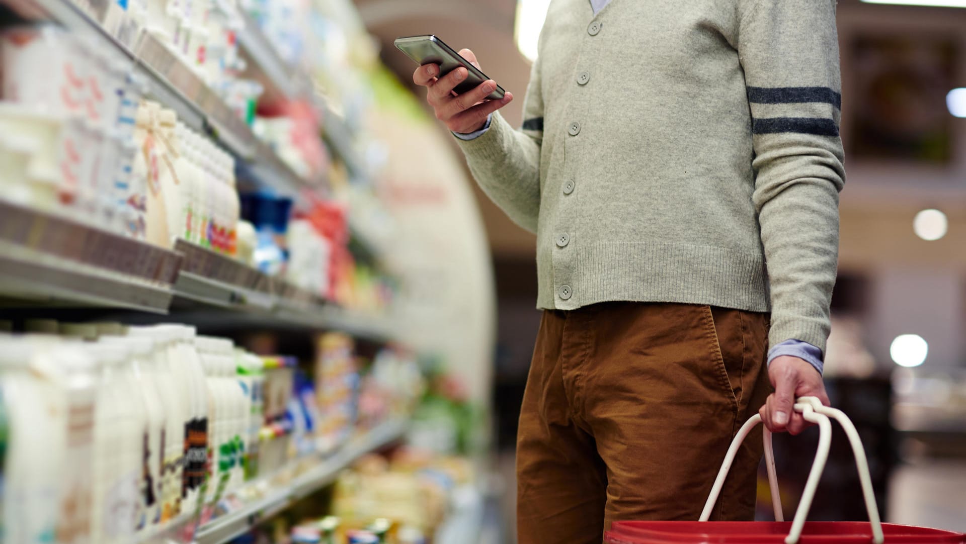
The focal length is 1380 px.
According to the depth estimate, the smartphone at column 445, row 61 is 2.17 metres from the camera.
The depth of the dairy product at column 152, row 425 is 1.99 metres.
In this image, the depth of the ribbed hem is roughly 2.14 metres.
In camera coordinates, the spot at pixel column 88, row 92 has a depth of 1.85 metres.
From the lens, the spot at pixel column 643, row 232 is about 2.16 metres away.
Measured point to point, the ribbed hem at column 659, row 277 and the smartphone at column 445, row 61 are 0.48 metres apart.
